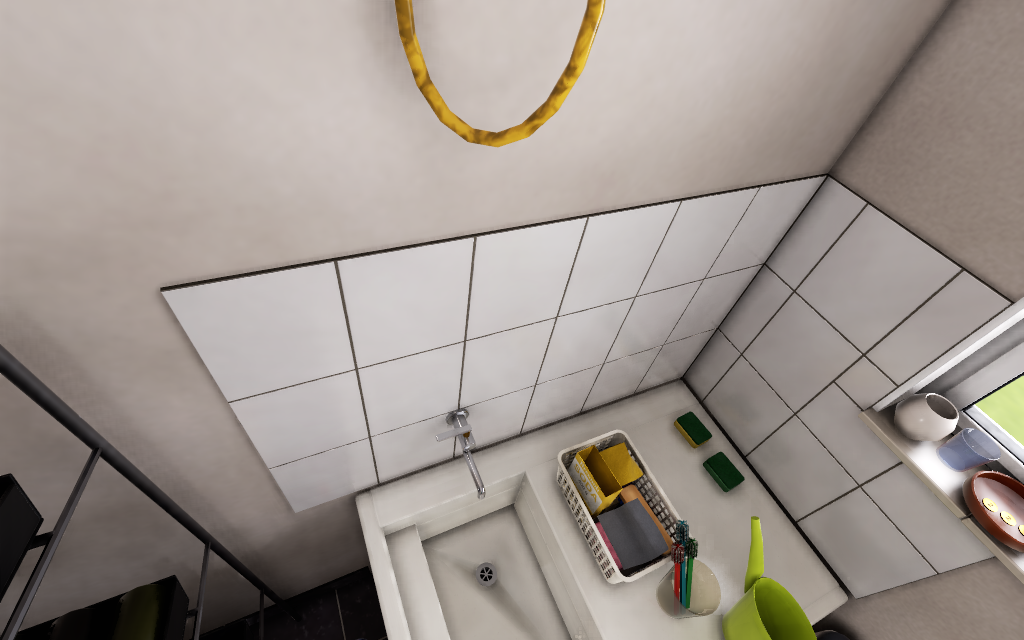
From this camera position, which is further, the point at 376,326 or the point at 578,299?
the point at 578,299

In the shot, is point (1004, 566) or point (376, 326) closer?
point (376, 326)

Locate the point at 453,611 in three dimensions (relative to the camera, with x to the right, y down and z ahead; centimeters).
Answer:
(-15.5, 77.2, 123.4)

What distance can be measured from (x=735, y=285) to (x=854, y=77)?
1.690 feet

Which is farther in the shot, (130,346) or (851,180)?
(851,180)

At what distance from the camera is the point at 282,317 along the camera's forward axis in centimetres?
65.3

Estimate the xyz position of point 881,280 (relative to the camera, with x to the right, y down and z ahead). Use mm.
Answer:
(744, -80, 938)

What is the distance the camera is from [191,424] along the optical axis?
0.746 meters

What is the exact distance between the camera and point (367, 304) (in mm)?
703

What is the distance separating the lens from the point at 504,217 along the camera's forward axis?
2.293 ft

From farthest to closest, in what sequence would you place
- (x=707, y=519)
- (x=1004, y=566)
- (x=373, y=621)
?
1. (x=373, y=621)
2. (x=707, y=519)
3. (x=1004, y=566)

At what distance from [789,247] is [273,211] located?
1088 mm

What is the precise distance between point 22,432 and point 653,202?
99.0 cm

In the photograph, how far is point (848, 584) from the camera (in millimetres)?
1163

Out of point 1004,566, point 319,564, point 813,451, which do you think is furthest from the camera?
point 319,564

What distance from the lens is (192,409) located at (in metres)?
0.723

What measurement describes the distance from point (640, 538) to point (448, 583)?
54.7 cm

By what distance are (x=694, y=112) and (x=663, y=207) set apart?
0.170 metres

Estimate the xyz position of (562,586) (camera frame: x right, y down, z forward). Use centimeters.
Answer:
(12.9, 68.2, 119.4)

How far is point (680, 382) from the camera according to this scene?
60.53 inches

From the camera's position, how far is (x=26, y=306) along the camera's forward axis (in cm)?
50.4

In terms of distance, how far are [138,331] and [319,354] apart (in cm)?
22.9

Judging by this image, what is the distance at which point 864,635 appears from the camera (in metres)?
1.163
